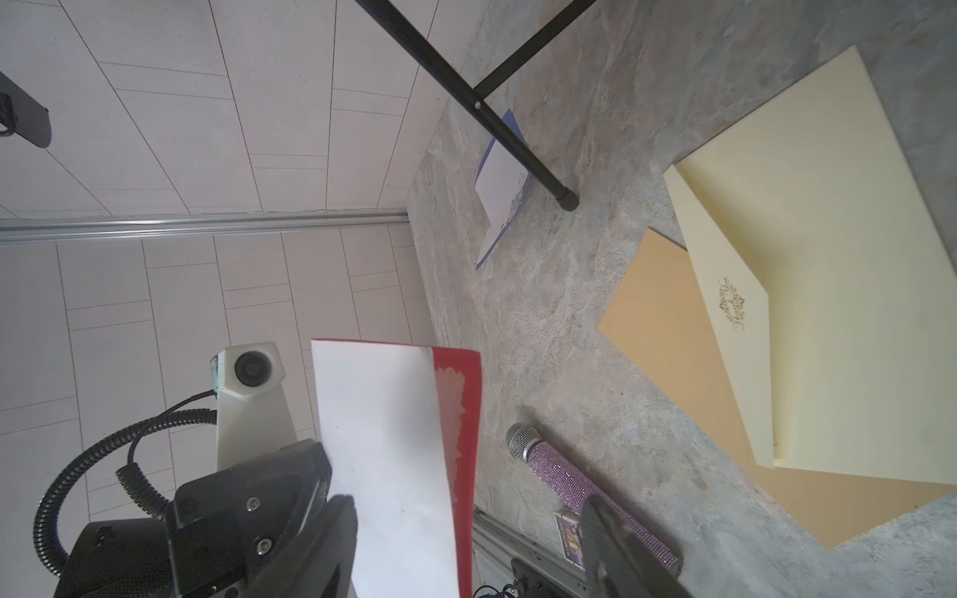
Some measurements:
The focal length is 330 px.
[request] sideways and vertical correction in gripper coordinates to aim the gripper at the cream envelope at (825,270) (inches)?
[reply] 8.7 inches to the right; 0.8 inches up.
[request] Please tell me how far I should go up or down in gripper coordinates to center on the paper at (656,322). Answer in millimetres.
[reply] 55 millimetres down.
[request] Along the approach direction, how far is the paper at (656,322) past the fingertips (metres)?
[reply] About 0.214 metres.
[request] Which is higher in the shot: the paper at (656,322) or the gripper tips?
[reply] The paper at (656,322).
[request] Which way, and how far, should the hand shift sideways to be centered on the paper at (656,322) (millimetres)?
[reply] 176 millimetres to the right.
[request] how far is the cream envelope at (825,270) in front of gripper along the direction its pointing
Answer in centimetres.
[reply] About 13.5 centimetres.
